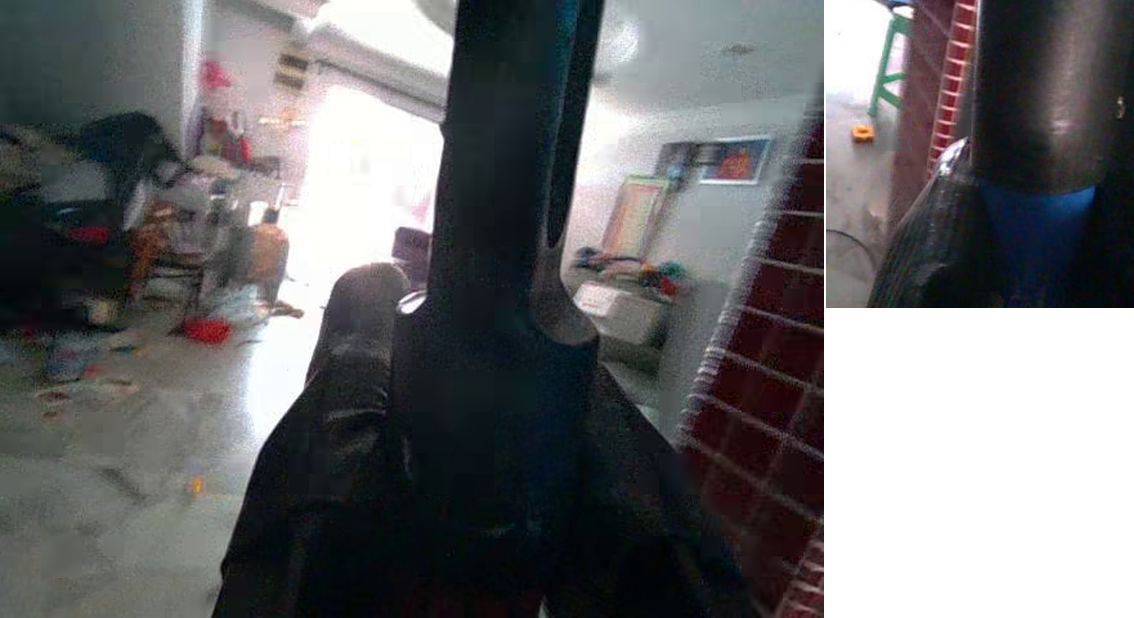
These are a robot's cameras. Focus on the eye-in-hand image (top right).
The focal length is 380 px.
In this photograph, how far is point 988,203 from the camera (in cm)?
6.6

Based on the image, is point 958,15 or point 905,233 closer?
point 905,233

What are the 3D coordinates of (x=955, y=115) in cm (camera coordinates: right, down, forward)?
(-2.9, -4.6, 44.1)

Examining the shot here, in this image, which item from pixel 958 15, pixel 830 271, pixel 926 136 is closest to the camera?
pixel 958 15

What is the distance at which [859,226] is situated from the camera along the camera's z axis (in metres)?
1.06

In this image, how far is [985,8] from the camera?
0.06 m

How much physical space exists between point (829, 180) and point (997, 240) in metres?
1.20

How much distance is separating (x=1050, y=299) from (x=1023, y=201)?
0.078 ft

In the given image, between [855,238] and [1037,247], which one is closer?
[1037,247]

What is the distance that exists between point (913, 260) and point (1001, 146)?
0.02 metres

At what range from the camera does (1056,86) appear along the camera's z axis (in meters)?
0.06

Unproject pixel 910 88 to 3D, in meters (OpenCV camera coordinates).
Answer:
(-0.100, -0.095, 0.540)

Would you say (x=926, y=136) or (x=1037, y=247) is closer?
(x=1037, y=247)

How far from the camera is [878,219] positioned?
989mm

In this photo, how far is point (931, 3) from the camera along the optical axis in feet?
1.45

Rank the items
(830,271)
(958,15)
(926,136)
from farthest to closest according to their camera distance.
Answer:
(830,271), (926,136), (958,15)

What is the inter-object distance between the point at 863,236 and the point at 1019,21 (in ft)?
3.48

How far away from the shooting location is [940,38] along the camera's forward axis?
0.43m

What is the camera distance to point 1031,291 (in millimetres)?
73

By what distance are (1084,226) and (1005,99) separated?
27 millimetres

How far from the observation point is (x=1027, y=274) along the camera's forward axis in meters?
0.07

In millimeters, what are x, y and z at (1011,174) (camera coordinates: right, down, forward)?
(5, 3, 62)
